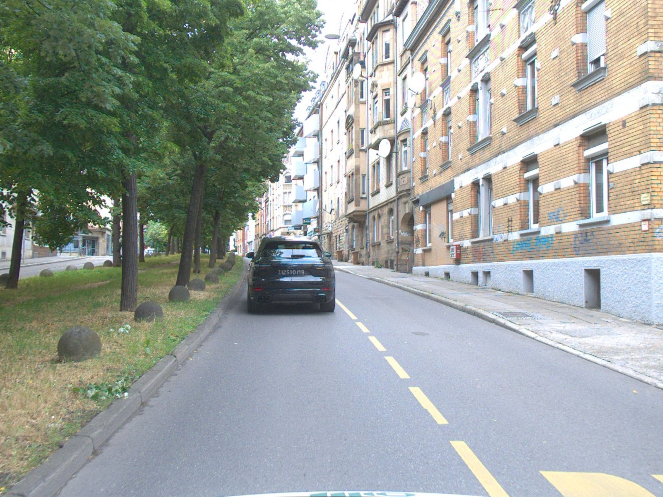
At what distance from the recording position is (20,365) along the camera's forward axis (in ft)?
24.5

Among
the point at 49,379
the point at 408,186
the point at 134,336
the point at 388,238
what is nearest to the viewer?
the point at 49,379

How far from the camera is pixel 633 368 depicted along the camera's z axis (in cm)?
881

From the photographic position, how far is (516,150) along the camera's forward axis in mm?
20020

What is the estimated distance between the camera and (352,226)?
52137mm

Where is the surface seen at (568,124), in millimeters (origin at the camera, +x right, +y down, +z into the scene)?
(5927, -2941, 16732)

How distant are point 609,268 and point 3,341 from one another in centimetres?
1198

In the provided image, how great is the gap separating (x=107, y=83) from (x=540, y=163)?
477 inches

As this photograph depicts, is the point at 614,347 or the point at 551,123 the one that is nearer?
the point at 614,347

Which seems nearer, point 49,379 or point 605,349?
point 49,379

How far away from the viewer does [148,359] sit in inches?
321

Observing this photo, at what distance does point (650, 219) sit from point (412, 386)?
8238mm

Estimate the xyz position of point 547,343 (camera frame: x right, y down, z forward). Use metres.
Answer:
(3.66, 1.55, 11.38)

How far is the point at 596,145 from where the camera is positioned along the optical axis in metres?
15.8

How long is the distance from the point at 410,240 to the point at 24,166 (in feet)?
90.7

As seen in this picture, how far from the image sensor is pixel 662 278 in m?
13.0

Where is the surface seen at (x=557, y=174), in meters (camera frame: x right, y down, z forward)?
(5.87, -1.84, 17.40)

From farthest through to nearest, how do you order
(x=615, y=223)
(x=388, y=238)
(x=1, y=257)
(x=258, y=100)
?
(x=1, y=257) → (x=388, y=238) → (x=258, y=100) → (x=615, y=223)

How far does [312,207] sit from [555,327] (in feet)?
193

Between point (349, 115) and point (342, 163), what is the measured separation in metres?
10.4

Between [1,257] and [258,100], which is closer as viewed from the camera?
[258,100]

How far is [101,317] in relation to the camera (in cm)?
1217

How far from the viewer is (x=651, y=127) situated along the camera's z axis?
13.2 m
